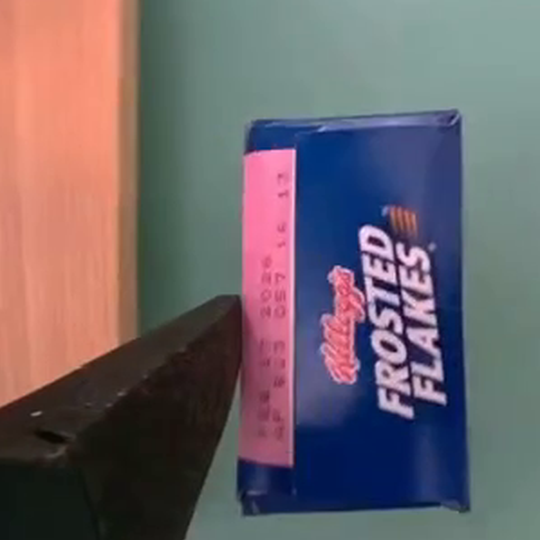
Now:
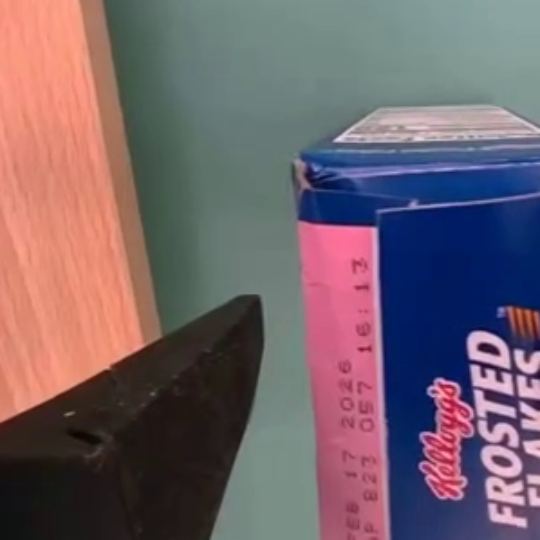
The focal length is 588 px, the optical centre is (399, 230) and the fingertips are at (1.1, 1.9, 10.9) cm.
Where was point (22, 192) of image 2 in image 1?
[45, 235]
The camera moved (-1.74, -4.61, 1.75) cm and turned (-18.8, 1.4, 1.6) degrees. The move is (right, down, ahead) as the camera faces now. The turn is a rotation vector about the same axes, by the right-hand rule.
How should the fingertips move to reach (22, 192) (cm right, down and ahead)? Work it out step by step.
Match in image 1: (45, 235)
Lens distortion: small
Corrected for the turn = (45, 235) rotated by (18.8, -1.4, -1.6) degrees = (4, 45)
Parallax in y = 45 - 192 = -147 px
Pixels from centre = 45 - 230 = -185 px
Depth = (focal length * move down - pixels from centre * move ahead) / parallax = (588 * (-4.61) - (-185) * 1.75) / (-147) = (-2710.68 - (-323.75)) / (-147) = -2386.93 / (-147) = 16.2 cm
Right of the camera ~ -10.5 cm
Down from the camera ~ -1.1 cm
From the fingertips = (right, down, depth) - fingertips = (-10.5, -1.1, 16.2) - (1.1, 1.9, 10.9) = (-11.6, -3.0, 5.3) cm
Between the fingers? no
